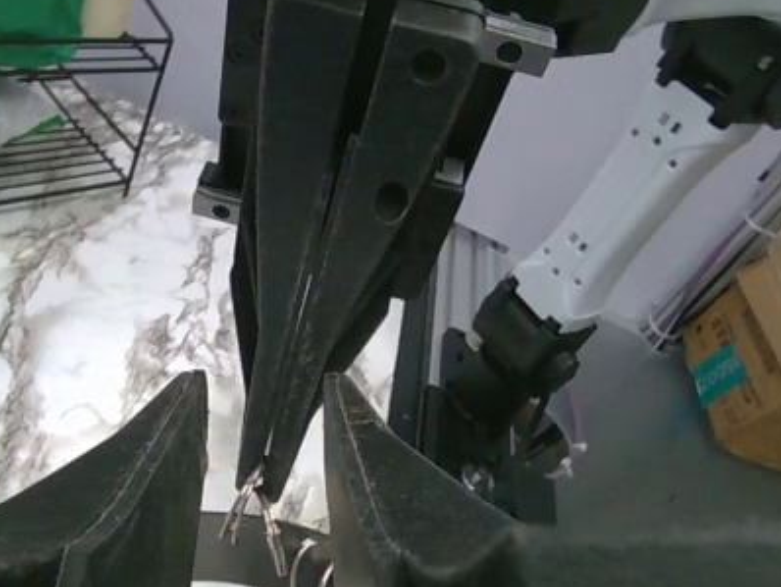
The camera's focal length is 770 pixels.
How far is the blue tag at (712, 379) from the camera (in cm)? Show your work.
Physical size: about 5.8 cm
Endpoints: (697, 389), (740, 362)
Size in pixels = sqrt((740 - 697)^2 + (389 - 362)^2) = 51 px
Distance = focal length * physical size / size in pixels = 770 * 5.8 / 51 = 87.6 cm
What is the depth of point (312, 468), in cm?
59.2
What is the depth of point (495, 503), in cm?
63.0
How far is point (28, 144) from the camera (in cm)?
73.6
